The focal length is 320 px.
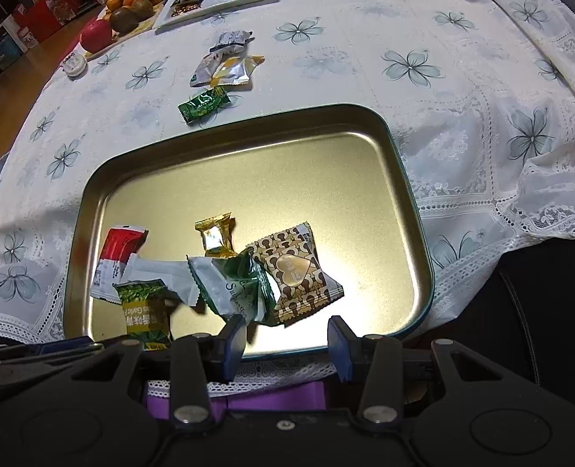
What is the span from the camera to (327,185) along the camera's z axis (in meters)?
0.280

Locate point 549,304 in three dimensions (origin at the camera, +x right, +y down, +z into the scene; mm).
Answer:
(167, 43, 152)

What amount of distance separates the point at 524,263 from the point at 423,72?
268 mm

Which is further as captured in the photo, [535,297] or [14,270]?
[14,270]

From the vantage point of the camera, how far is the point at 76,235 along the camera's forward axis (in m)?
0.274

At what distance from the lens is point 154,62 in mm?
459

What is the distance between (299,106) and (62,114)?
18.07 inches

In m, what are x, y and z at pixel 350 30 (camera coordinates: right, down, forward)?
(0.091, -0.296, 0.397)

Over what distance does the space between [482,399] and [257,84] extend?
392mm

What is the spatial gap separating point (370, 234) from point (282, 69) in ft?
0.832

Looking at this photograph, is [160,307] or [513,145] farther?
[513,145]

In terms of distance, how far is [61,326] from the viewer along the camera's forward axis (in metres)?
0.273

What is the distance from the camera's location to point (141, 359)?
0.080 meters

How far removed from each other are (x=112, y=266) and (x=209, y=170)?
13.3 centimetres

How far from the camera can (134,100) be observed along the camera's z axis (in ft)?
1.364

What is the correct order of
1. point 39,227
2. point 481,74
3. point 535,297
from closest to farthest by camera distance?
point 535,297 → point 481,74 → point 39,227

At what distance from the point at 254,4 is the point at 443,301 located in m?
0.582

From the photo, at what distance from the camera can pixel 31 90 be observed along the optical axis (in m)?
1.366

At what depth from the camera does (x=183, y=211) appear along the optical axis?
29.6 cm

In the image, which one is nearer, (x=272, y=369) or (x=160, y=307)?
(x=272, y=369)

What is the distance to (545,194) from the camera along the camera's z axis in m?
0.192

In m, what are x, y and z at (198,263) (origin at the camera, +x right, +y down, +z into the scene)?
(-0.062, 0.021, 0.218)

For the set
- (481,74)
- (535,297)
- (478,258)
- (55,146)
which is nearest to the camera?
(535,297)
